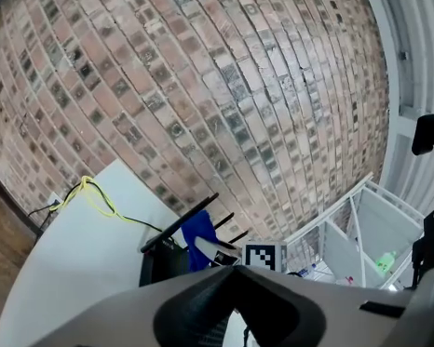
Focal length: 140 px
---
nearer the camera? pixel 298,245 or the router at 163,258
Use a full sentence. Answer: When pixel 298,245 and the router at 163,258 are compared by distance to the camera, the closer is the router at 163,258.
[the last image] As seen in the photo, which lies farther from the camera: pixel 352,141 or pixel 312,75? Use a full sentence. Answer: Of pixel 352,141 and pixel 312,75, the camera is farther from pixel 352,141.
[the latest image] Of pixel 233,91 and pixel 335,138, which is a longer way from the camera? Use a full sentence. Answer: As for pixel 233,91 and pixel 335,138, the farther away is pixel 335,138.
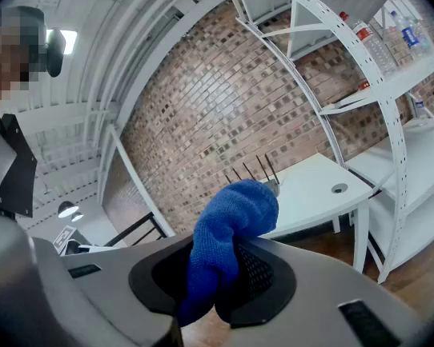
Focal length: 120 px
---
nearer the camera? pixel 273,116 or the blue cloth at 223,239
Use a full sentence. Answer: Of pixel 273,116 and the blue cloth at 223,239, the camera is closer to the blue cloth at 223,239.
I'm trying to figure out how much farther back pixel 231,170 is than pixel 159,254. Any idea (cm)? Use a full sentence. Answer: Depth-wise, pixel 231,170 exceeds pixel 159,254 by 102.9 centimeters.
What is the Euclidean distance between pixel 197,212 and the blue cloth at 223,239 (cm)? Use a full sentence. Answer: The distance separating pixel 197,212 and the blue cloth at 223,239 is roughly 147.0 centimeters.
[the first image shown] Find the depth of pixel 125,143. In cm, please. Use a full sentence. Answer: Pixel 125,143 has a depth from the camera of 43.9 centimeters.
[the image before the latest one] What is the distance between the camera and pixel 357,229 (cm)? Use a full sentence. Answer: The distance from the camera to pixel 357,229 is 55.0 centimeters.
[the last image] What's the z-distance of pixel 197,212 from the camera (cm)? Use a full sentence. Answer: By my estimate, pixel 197,212 is 146.2 centimeters from the camera.
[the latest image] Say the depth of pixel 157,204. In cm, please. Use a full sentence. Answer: Pixel 157,204 appears at a camera distance of 183.3 centimeters.
